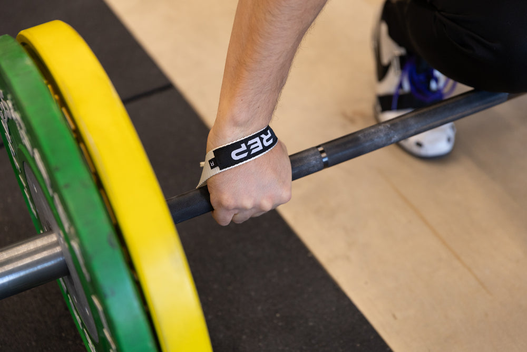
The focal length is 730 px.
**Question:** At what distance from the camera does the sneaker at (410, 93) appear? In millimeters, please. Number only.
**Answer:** 1258

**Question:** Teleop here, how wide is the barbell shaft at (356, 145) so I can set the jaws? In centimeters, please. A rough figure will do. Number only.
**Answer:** 3

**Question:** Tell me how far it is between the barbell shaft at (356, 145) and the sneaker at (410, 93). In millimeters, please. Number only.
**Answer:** 376

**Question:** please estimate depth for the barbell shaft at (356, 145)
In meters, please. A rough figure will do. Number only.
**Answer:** 0.92

